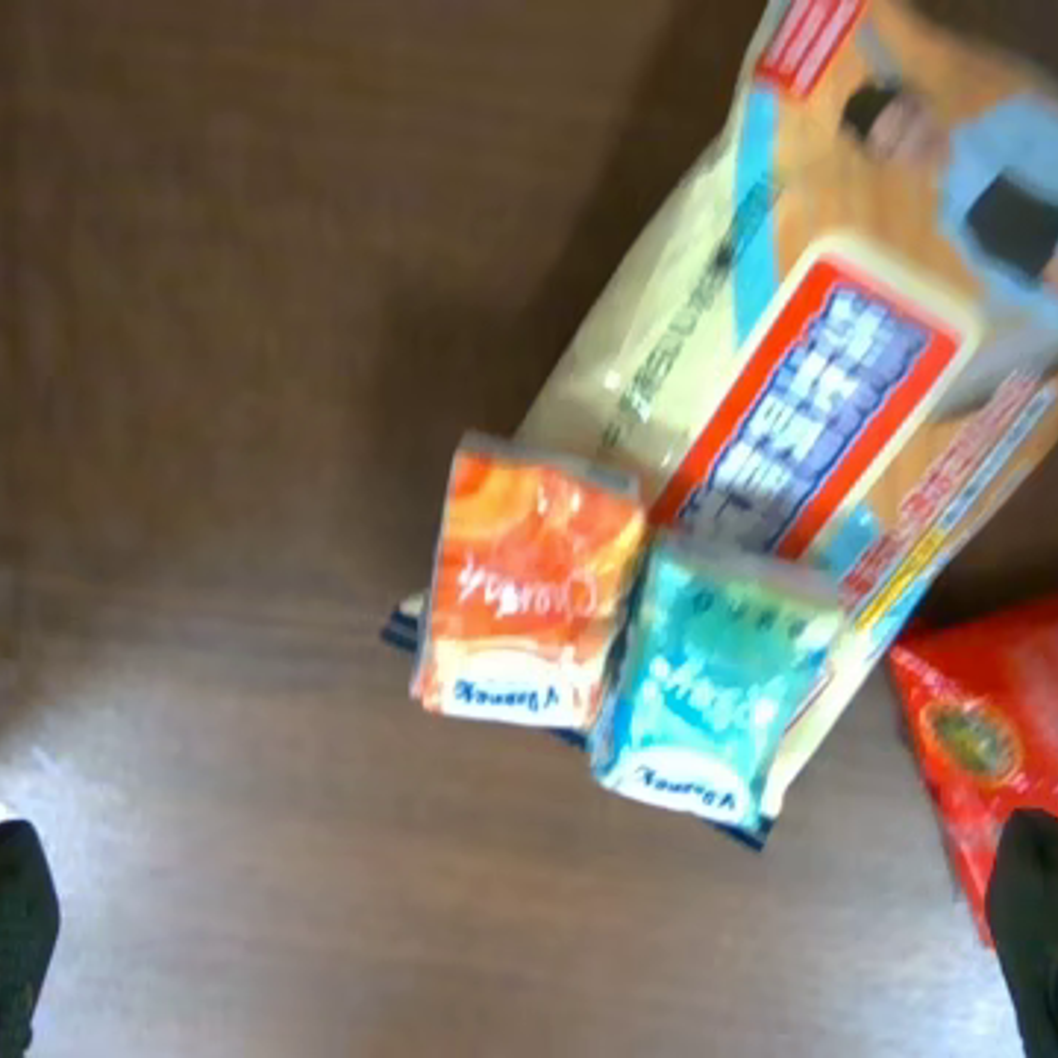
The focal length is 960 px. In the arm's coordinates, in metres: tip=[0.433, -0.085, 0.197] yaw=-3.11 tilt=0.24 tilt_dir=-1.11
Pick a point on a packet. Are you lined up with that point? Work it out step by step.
Packet: pixel (542, 515)
Going straight down, the gripper lands at: (589, 520)
Error right in the picture ≈ -0.012 m
Error up in the picture ≈ 0.001 m
Picture right, in the arm's axes = (cos(yaw), sin(yaw)) = (cos(-3.11), sin(-3.11)) = (-1.000, -0.032)
Picture up, in the arm's axes = (-sin(yaw), cos(yaw)) = (0.032, -1.000)
Move = error right × picture right + error up × picture up = -0.012 × (-1.000, -0.032) + 0.001 × (0.032, -1.000) = (0.012, -0.001) m
New position = tip + move = (0.433, -0.085) + (0.012, -0.001) = (0.445, -0.086) m
Length of the move = √(0.012² + (-0.001)²) = 0.012 m
Lined up (within 0.02 m)? 0.012 < 0.02, so yes
